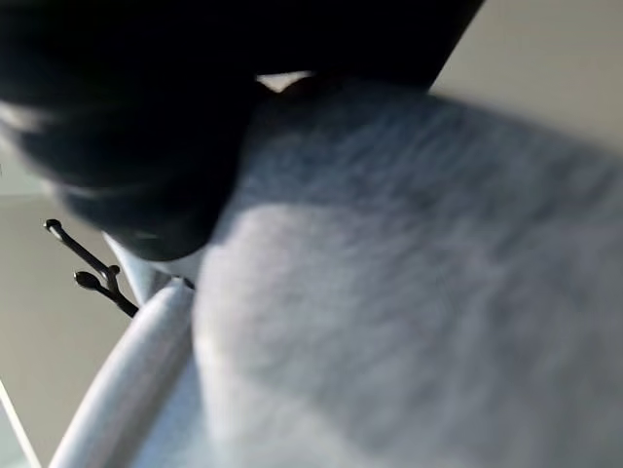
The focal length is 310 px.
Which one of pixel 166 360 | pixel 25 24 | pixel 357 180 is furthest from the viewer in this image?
pixel 166 360

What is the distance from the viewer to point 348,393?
4.9 centimetres

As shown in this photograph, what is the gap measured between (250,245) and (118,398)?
57 millimetres

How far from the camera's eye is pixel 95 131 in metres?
0.053

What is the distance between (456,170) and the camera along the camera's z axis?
55 mm

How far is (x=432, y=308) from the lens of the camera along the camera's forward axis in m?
0.048

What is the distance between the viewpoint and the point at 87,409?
84mm

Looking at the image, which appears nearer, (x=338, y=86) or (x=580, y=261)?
(x=580, y=261)

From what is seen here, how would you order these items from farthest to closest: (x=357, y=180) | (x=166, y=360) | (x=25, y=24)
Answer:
(x=166, y=360)
(x=357, y=180)
(x=25, y=24)

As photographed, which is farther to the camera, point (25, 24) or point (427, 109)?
point (427, 109)

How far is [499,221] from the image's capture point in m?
0.050

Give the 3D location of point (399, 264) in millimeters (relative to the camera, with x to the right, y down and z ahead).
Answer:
(18, 3, 52)

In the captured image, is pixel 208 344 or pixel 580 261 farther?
pixel 208 344

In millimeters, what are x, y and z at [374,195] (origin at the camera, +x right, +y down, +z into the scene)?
(15, -10, 58)

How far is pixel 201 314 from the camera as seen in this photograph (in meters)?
0.069

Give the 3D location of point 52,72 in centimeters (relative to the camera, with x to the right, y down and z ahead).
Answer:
(-3.5, -2.6, 4.4)

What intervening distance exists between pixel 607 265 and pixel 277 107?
0.213ft

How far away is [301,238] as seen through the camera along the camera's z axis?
0.061 m

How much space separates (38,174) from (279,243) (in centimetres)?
4.9

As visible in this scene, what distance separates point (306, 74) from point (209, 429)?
74mm

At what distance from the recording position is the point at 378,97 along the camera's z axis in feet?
0.210
